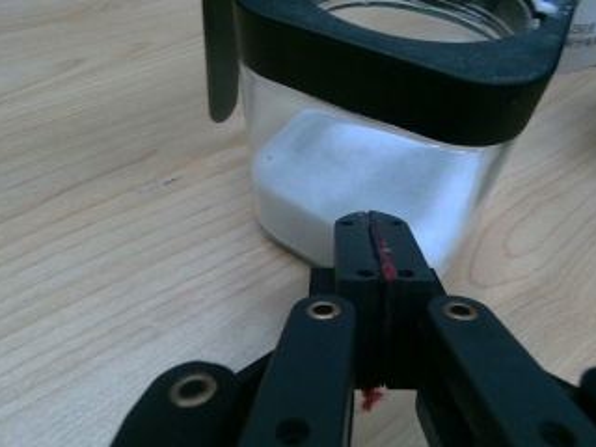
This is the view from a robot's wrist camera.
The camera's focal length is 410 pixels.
For this image, determine the depth of point (447, 317).
=> Point (447, 317) sits about 7.1 centimetres away.
For this image, determine the depth of point (397, 282).
=> Point (397, 282) sits about 8.1 centimetres away.
For this image, determine the depth of point (419, 269).
=> Point (419, 269) sits about 8.4 centimetres away.
For this image, determine the depth of point (367, 256).
=> Point (367, 256) sits about 9.2 centimetres away.
For this image, determine the depth of point (442, 403).
=> Point (442, 403) sits about 7.2 centimetres away.
For this image, determine the depth of point (310, 347).
=> Point (310, 347) sits about 6.5 centimetres away.
Need depth of point (479, 427) from the camera.
=> About 5.3 centimetres.
